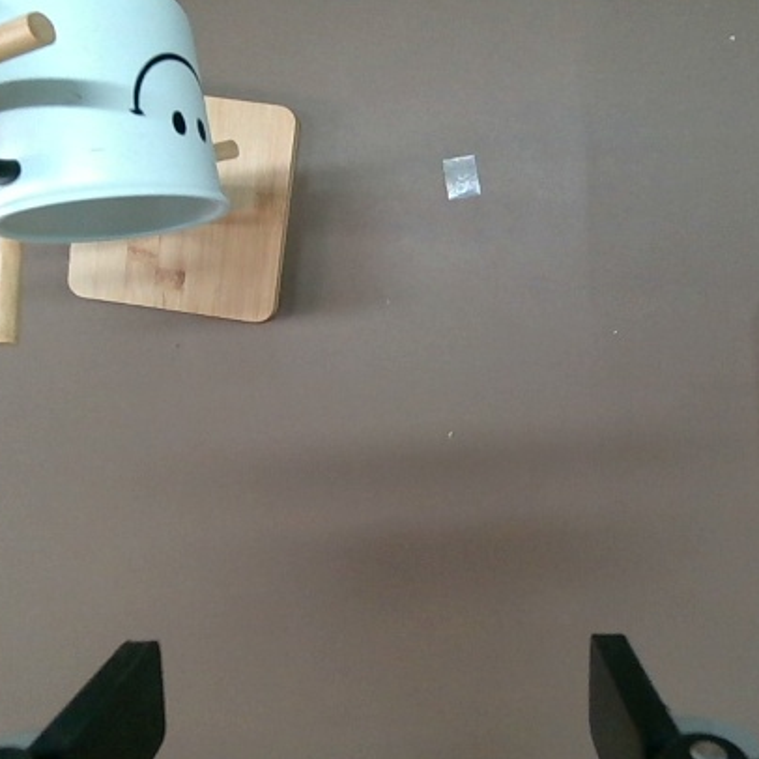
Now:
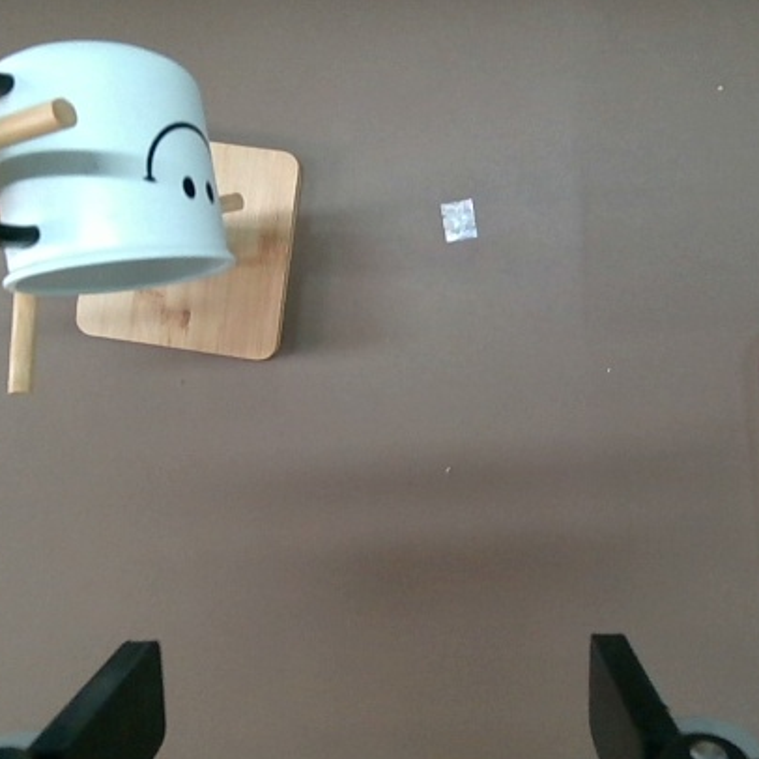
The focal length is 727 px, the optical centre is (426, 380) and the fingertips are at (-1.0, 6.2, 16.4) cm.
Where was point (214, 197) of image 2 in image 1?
[206, 137]
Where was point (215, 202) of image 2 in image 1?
[208, 143]
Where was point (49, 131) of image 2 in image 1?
[26, 50]
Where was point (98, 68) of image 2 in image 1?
out of view
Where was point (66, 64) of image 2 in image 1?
out of view
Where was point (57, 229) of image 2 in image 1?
[38, 163]
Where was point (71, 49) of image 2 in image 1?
out of view
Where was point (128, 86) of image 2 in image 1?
[112, 13]
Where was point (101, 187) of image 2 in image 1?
[85, 119]
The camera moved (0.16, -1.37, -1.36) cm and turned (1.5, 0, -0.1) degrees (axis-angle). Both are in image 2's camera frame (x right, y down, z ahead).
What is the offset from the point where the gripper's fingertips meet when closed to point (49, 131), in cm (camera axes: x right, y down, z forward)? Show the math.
In image 1: (26, 50)
Lens distortion: small
With the camera's turn undone = (26, 50) rotated by (-1.5, 0, 0.1) degrees = (31, 72)
Shift in y = 72 − 131 = -59 px
Pixels from centre = 72 − 380 = -308 px
Depth = (focal length × move down − pixels from centre × move ahead) / shift = (727 × (-1.37) − (-308) × (-1.36)) / (-59) = (-995.99 − 418.88) / (-59) = -1414.87 / (-59) = 24.0 cm
Right of the camera = (x − centre x) × depth / focal length = (49 − 426) × 24.0 / 727 = -12.4 cm
Down from the camera = (y − centre y) × depth / focal length = (131 − 380) × 24.0 / 727 = -8.2 cm
From the fingertips = (right, down, depth) − fingertips = (-12.4, -8.2, 24.0) − (-1.0, 6.2, 16.4) = (-11.4, -14.4, 7.6) cm
Would closing now pinch that exact spot? no
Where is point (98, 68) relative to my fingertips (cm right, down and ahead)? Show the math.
In image 1: out of view, so can't triangulate
Estimated depth ≈ 27.8 cm
Right of the camera ≈ -12.7 cm
Down from the camera ≈ -12.1 cm
From the fingertips = (right, down, depth) − fingertips = (-12.7, -12.1, 27.8) − (-1.0, 6.2, 16.4) = (-11.7, -18.3, 11.4) cm
Would closing now pinch that exact spot? no
